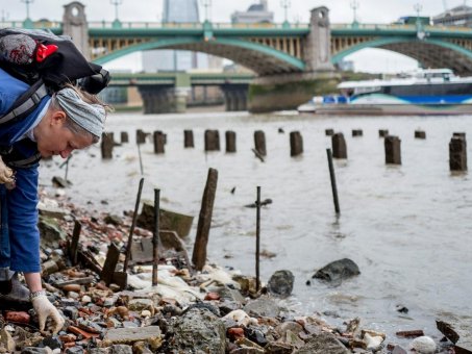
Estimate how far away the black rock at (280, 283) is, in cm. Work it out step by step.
Endpoints: (266, 284), (293, 284)
Actual span ~ 21.3 cm
Span in the image = 293 - 266 = 27 px
Focal length ~ 720 px
Depth = focal length * actual span / span in the image = 720 * 21.3 / 27 = 568.0 cm
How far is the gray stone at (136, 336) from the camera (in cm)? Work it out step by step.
Endpoints: (105, 332), (162, 337)
Actual span ~ 27.3 cm
Span in the image = sqrt((162 - 105)**2 + (337 - 332)**2) = 57 px
Depth = focal length * actual span / span in the image = 720 * 27.3 / 57 = 344.8 cm
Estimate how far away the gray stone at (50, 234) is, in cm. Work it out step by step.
Endpoints: (52, 218), (52, 248)
Actual span ~ 24.2 cm
Span in the image = 248 - 218 = 30 px
Depth = focal length * actual span / span in the image = 720 * 24.2 / 30 = 580.8 cm
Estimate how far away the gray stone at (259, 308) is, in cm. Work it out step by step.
Endpoints: (243, 307), (280, 311)
Actual span ~ 24.5 cm
Span in the image = sqrt((280 - 243)**2 + (311 - 307)**2) = 37 px
Depth = focal length * actual span / span in the image = 720 * 24.5 / 37 = 476.8 cm
